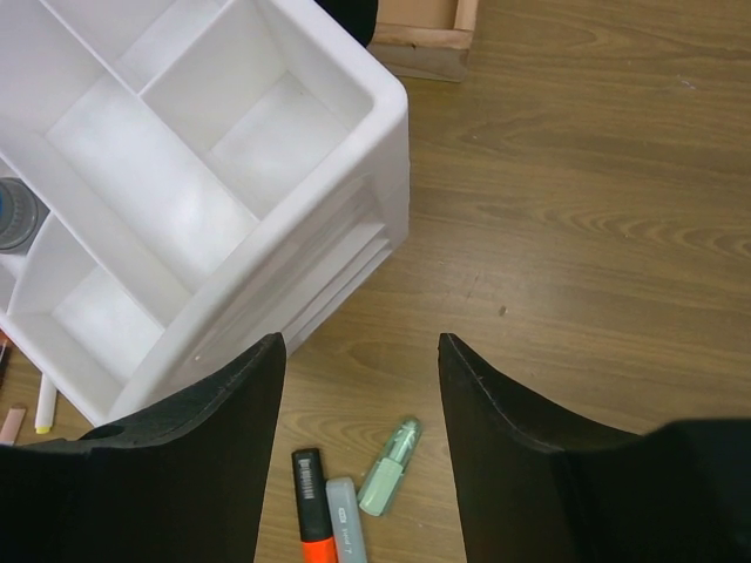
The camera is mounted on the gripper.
Is the end effector's horizontal position to the right of the grey pen seen at [340, 489]? Return a boolean.
True
Without moving the gripper, would the marker seen at [317, 534] need to be moved left to get in line with it? Return a boolean.
False
After the gripper moves 10 mm in its pointing direction, are the fingertips short of the point level with the grey pen seen at [340, 489]? Return a boolean.
True
